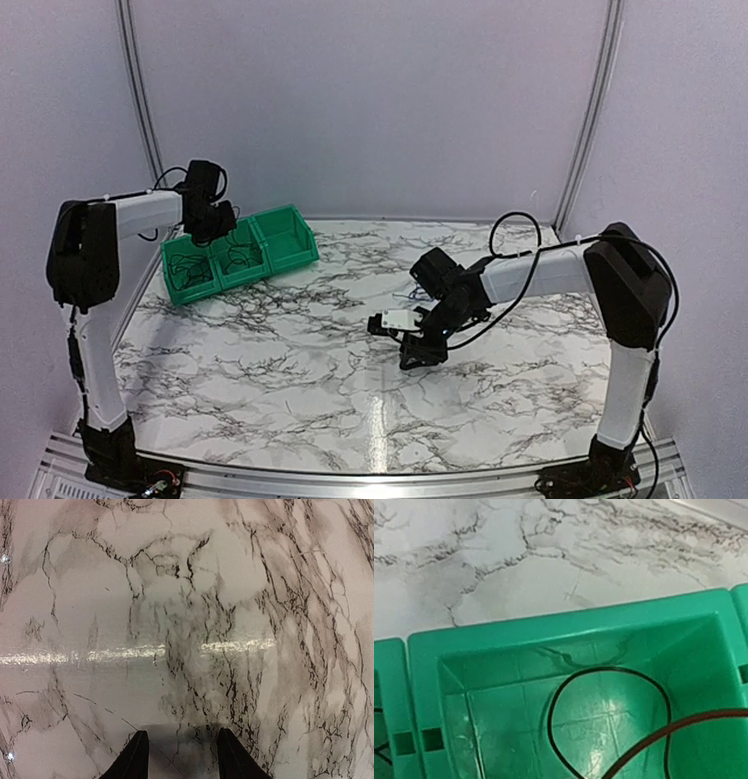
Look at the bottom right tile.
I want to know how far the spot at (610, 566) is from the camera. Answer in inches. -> 9.1 inches from the camera.
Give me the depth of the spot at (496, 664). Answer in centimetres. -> About 15.0 centimetres.
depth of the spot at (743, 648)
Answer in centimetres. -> I'd estimate 13.9 centimetres.
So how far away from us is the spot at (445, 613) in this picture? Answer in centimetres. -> 21.1 centimetres from the camera.
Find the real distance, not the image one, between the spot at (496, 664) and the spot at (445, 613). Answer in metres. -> Somewhere around 0.076 metres.
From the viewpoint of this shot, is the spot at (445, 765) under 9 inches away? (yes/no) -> Yes.
